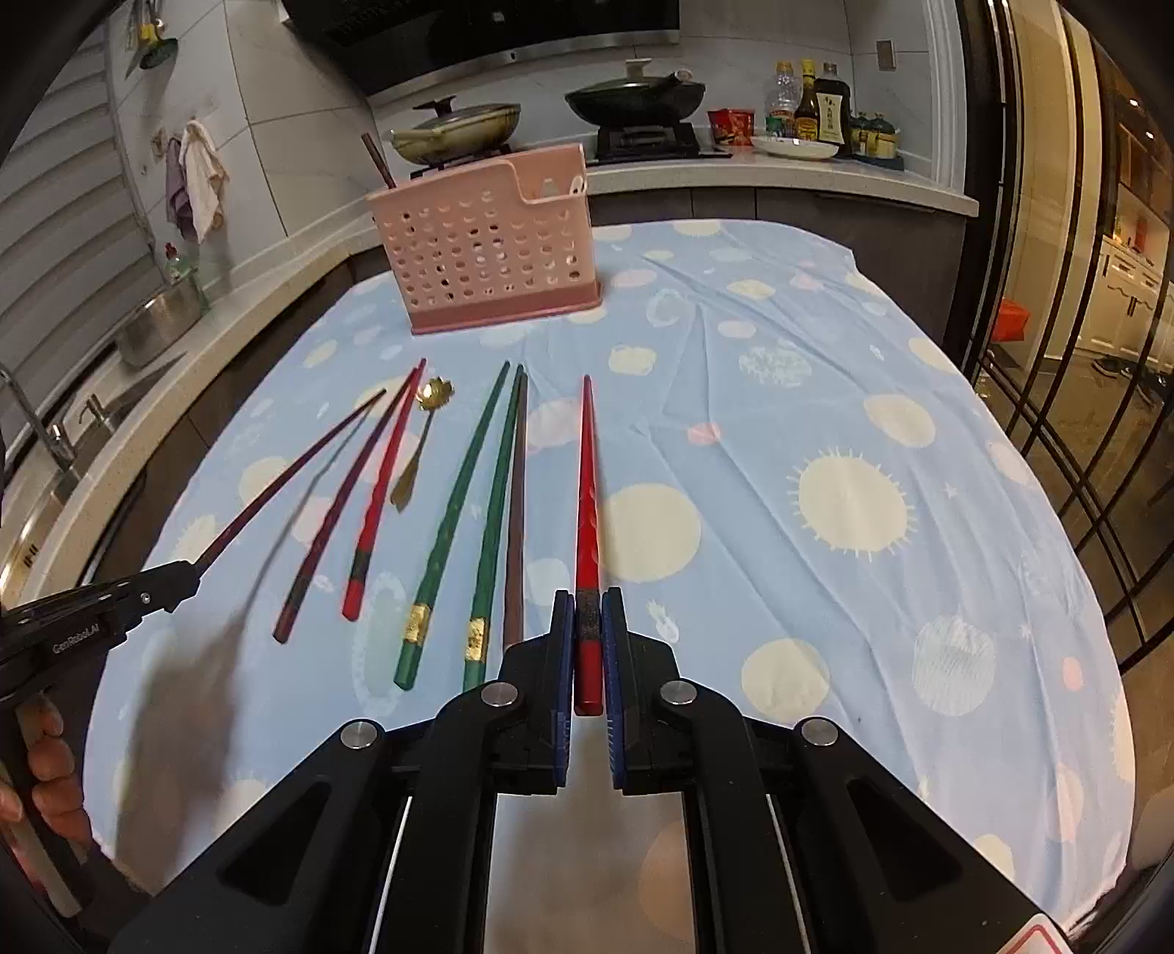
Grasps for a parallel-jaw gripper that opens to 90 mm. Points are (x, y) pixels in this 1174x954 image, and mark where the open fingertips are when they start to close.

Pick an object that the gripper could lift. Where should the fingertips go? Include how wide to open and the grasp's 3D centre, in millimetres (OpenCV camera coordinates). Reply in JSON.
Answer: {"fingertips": [[407, 409], [466, 382]], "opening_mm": 47, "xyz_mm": [-109, -70, 308]}

